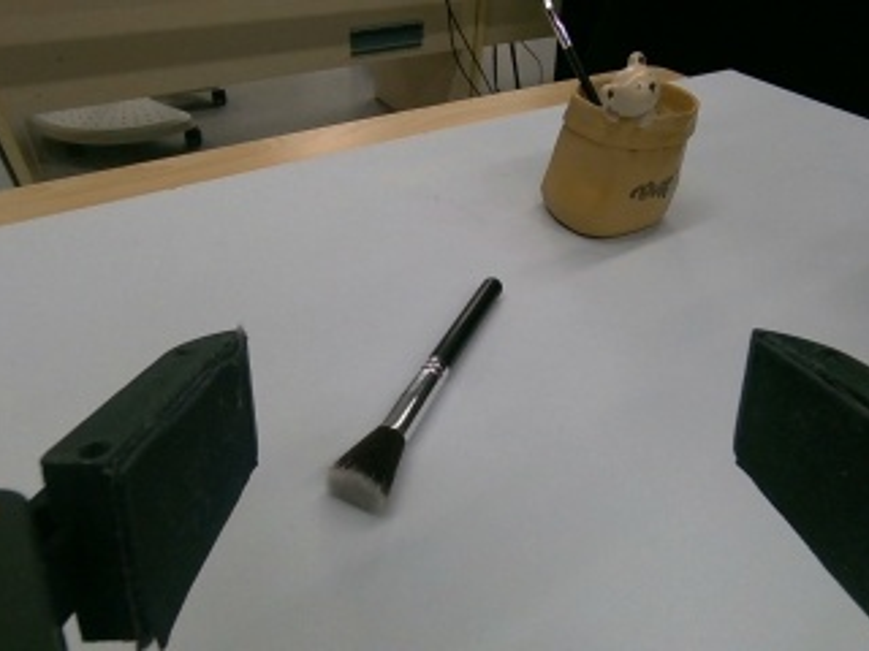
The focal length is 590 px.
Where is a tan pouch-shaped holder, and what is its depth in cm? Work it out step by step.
Location: (615, 158)
Endpoints: (557, 136), (678, 176)
Size in pixels = sqrt((678 - 557)^2 + (176 - 136)^2) = 127 px
Real size: about 7.7 cm
Distance from the camera = focal length * real size / size in pixels = 590 * 7.7 / 127 = 35.8 cm
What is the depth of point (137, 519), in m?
0.063
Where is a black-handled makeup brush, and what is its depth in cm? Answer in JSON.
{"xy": [359, 478], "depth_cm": 21.3}
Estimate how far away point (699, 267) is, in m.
0.352
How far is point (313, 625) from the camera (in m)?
0.187
